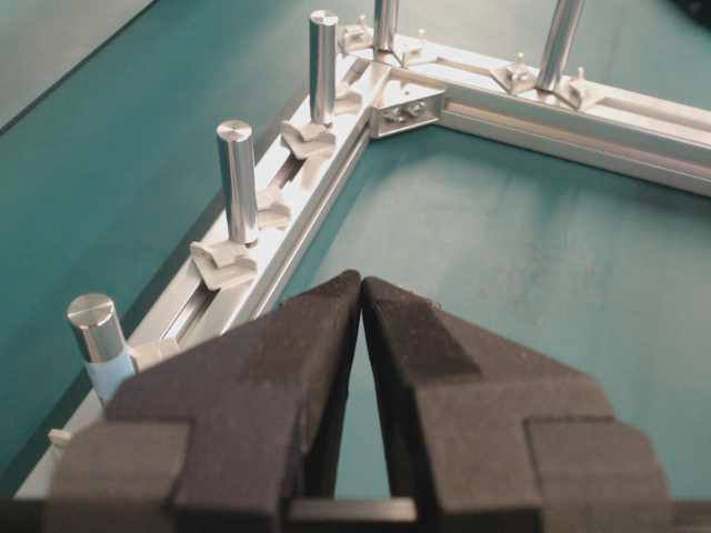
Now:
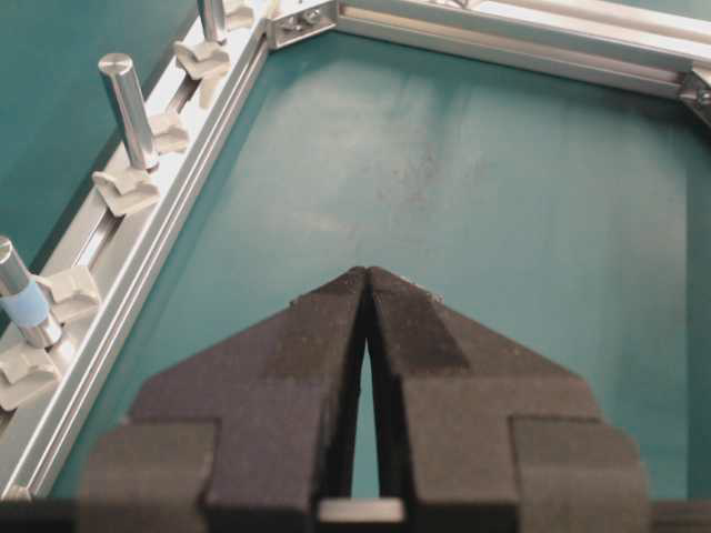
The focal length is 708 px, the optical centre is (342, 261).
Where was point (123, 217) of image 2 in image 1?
[218, 290]
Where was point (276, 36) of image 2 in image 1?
[379, 125]
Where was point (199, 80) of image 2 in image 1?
[304, 160]
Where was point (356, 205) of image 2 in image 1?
[456, 302]
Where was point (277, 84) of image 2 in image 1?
[375, 174]
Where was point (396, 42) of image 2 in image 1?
[498, 141]
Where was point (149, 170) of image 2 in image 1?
[248, 245]
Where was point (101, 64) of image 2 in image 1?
[220, 130]
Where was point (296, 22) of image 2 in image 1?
[399, 113]
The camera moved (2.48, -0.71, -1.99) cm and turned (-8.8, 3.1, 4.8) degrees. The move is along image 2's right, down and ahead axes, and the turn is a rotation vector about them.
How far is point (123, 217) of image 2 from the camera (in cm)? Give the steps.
Same point in image 1: (218, 290)
Lens distortion: small
Corrected for the turn = (218, 290) rotated by (8.8, -3.1, -4.8) degrees = (176, 193)
Parallax in x = 176 - 123 = 53 px
Pixels from centre = 176 - 342 = -166 px
Depth = (focal length * move right - pixels from centre * move ahead) / parallax = (708 * 2.48 - (-166) * (-1.99)) / 53 = (1755.84 - 330.34) / 53 = 1425.5 / 53 = 26.9 cm
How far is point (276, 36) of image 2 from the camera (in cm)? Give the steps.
Same point in image 1: (379, 125)
Lens distortion: small
Corrected for the turn = (379, 125) rotated by (8.8, -3.1, -4.8) degrees = (325, 7)
Parallax in x = 325 - 276 = 49 px
Pixels from centre = 325 - 342 = -17 px
Depth = (focal length * move right - pixels from centre * move ahead) / parallax = (708 * 2.48 - (-17) * (-1.99)) / 49 = (1755.84 - 33.83) / 49 = 1722.01 / 49 = 35.1 cm
